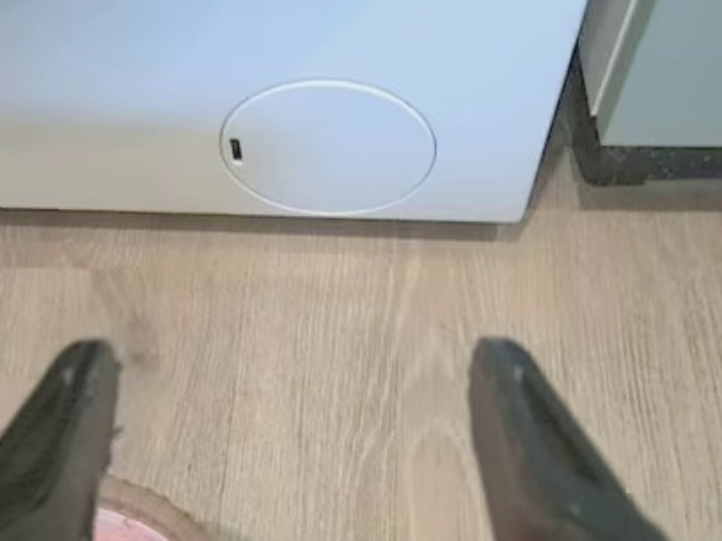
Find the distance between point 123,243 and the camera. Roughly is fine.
about 525 millimeters
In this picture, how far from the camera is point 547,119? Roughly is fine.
about 426 millimeters
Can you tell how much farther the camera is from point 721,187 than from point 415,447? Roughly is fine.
about 87 millimeters
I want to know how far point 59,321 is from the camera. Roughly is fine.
about 499 millimeters
